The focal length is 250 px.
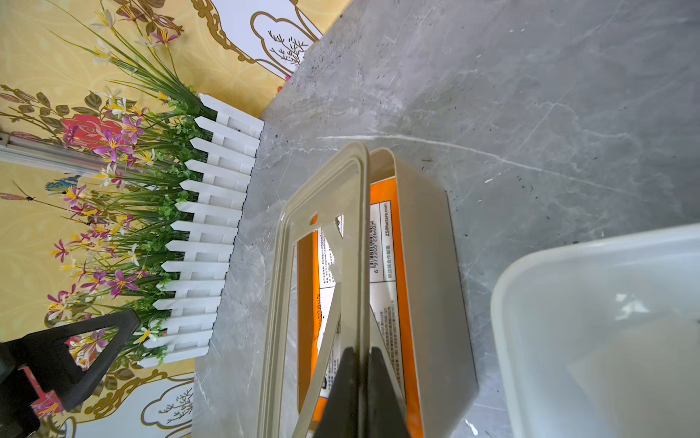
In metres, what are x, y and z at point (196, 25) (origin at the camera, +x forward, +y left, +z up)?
(0.424, 0.278, 0.312)

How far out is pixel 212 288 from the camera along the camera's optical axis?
536mm

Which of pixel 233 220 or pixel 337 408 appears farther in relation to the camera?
pixel 233 220

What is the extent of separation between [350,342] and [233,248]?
507mm

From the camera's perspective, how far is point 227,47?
461mm

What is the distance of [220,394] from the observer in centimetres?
46.9

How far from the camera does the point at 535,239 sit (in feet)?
0.601

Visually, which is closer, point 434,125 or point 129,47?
point 434,125

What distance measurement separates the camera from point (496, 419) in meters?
0.182

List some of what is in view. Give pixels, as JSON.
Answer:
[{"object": "tissue box", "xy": [428, 265]}, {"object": "barcode", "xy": [372, 243]}]

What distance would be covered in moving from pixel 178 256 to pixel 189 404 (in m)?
0.379

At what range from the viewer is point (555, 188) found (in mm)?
180

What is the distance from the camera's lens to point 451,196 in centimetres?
23.0

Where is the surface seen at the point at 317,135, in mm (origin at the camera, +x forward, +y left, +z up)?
(385, 61, 122)

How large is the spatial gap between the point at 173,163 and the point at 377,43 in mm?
422

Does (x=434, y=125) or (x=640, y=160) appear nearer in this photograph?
(x=640, y=160)

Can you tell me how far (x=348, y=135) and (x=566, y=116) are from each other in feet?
0.758

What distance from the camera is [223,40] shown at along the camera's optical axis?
45.0 centimetres
